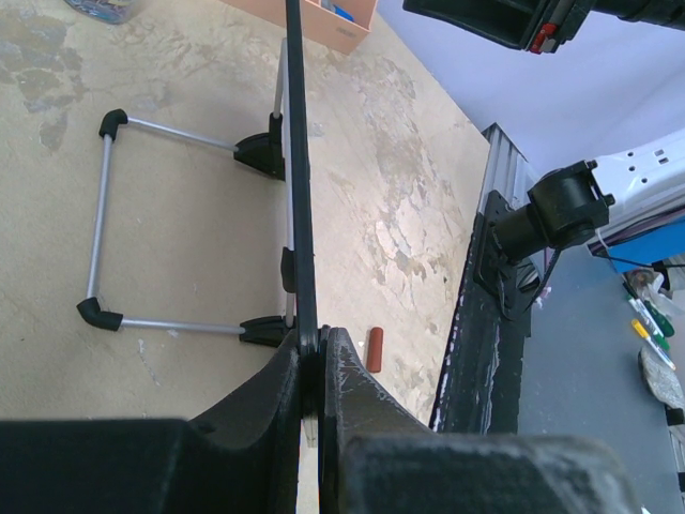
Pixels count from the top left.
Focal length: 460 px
1. is the camera less than 30 cm away from point (316, 361)
True or false?
true
2. is the camera less than 100 cm away from point (530, 433)
True or false?
true
3. is the camera less than 20 cm away from point (80, 192)
True or false?
false
